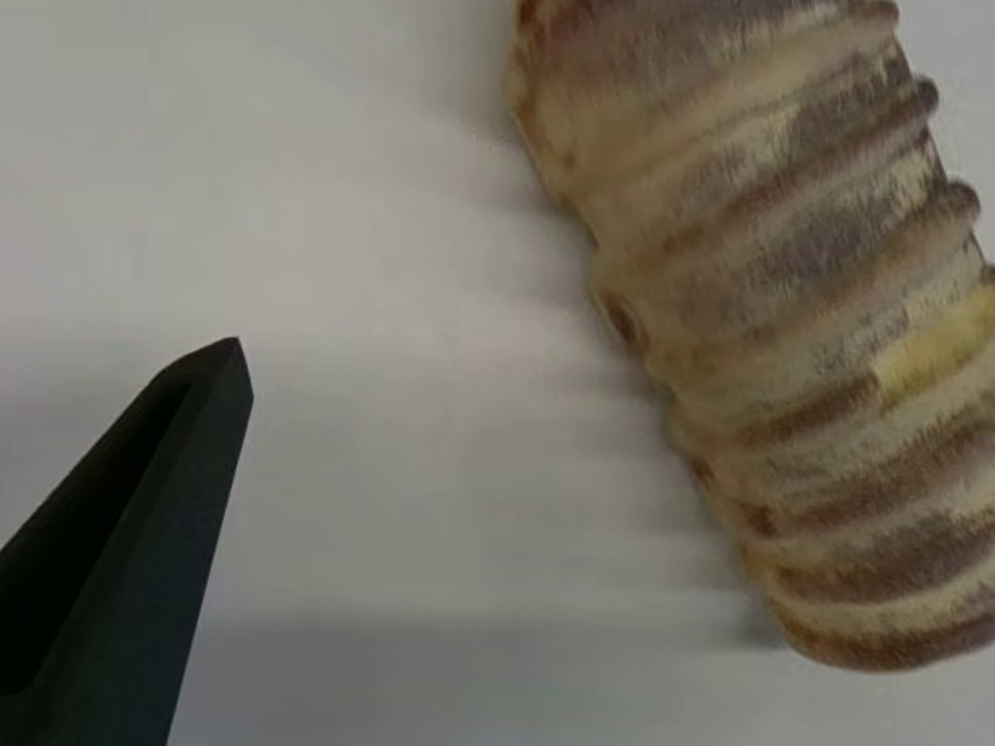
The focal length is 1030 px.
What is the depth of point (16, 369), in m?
0.16
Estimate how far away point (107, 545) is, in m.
0.09
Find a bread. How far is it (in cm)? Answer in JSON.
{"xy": [724, 99], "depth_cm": 15.6}
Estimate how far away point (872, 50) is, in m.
0.17
